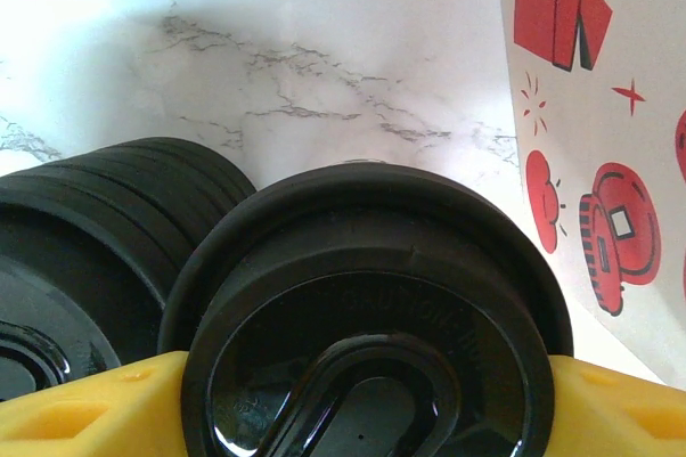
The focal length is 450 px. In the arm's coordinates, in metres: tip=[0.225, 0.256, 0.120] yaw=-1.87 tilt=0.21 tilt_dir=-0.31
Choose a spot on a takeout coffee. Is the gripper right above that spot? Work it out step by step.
Takeout coffee: at (370, 270)
Where the gripper would land: (367, 378)
Gap right in the picture: about 0.000 m
Gap up in the picture: about 0.029 m
Picture right, in the arm's axes = (cos(yaw), sin(yaw)) = (cos(-1.87), sin(-1.87)) = (-0.295, -0.956)
Picture up, in the arm's axes = (-sin(yaw), cos(yaw)) = (0.956, -0.295)
Move = gap right * picture right + gap up * picture up = 0.000 * (-0.295, -0.956) + 0.029 * (0.956, -0.295) = (0.028, -0.009) m
New position = tip + move = (0.225, 0.256) + (0.028, -0.009) = (0.253, 0.247) m
Length of the move = sqrt(0.028^2 + (-0.009)^2) = 0.029 m
Lined up (within 0.02 m)? 0.029 >= 0.02, so no
